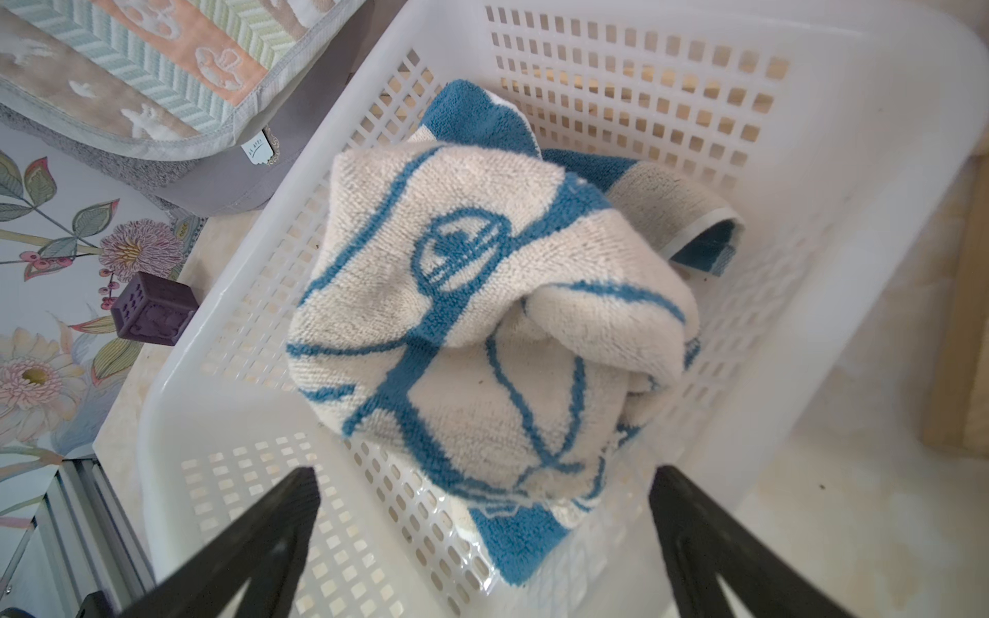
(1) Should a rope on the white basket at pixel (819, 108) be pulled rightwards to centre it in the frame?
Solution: No.
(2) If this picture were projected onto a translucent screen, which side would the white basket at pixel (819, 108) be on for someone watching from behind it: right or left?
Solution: Left.
